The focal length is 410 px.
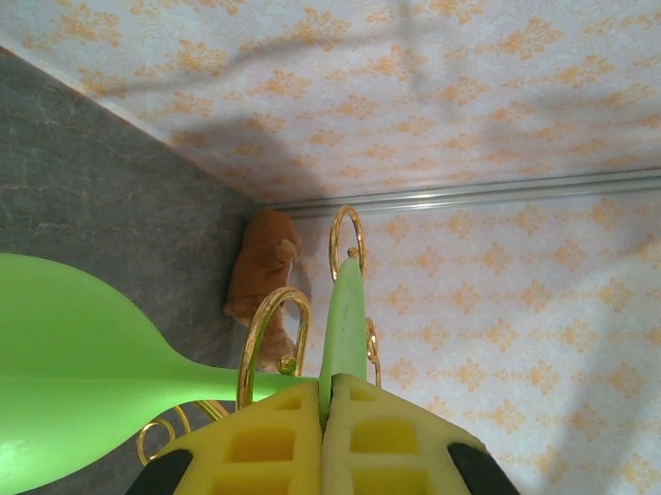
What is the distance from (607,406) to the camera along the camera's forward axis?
678 mm

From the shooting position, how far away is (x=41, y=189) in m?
0.40

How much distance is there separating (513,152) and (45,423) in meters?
0.67

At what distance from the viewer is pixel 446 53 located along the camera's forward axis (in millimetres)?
394

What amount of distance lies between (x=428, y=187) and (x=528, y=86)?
13.59 inches

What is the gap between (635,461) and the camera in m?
0.66

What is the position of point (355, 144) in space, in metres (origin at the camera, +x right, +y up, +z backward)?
(0.045, 0.154, -0.605)

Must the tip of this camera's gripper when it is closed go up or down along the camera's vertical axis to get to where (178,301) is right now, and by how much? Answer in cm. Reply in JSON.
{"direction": "down", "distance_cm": 4.3}

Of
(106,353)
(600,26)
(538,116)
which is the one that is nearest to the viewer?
(106,353)

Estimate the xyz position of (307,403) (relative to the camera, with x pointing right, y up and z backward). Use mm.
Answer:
(-4, -30, -78)

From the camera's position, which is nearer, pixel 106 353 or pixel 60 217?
pixel 106 353

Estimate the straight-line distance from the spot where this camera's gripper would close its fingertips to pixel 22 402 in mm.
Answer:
79

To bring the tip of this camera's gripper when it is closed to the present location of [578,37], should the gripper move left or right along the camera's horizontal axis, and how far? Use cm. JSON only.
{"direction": "right", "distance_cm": 23.4}

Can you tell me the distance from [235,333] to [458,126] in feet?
1.66

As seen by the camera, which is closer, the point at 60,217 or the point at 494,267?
the point at 60,217

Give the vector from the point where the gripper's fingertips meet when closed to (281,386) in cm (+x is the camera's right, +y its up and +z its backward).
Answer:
(-1.4, -0.4, -2.0)

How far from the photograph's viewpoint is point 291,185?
77.6 centimetres

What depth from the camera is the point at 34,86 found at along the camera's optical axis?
0.40 meters

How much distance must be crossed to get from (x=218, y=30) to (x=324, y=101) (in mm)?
157

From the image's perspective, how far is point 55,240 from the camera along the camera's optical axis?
0.41 meters

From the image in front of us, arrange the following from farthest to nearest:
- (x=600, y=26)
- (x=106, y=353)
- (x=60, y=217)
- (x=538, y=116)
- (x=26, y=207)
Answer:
(x=538, y=116), (x=60, y=217), (x=26, y=207), (x=600, y=26), (x=106, y=353)

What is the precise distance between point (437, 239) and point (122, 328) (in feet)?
2.43

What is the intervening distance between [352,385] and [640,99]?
1.902 ft

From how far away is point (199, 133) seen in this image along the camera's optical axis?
0.56 metres

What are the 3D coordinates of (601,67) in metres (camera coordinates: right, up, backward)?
(0.287, 0.188, -0.418)

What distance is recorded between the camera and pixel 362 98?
1.565 ft
